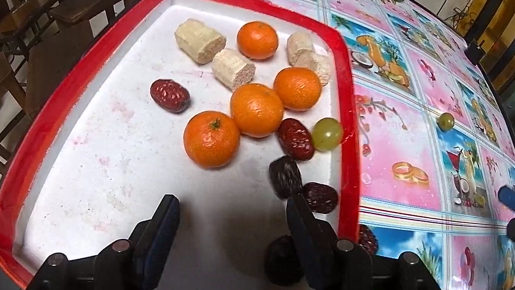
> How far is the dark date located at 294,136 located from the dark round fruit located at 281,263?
As the crow flies, the dark date located at 294,136 to the dark round fruit located at 281,263 is 8.0 centimetres.
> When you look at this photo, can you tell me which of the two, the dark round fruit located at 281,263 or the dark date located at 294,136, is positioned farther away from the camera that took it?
Depth comparison of the dark round fruit located at 281,263 and the dark date located at 294,136: the farther is the dark date.
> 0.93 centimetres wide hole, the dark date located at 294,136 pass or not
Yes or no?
no
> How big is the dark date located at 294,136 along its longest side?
The span of the dark date located at 294,136 along its longest direction is 3.0 centimetres.
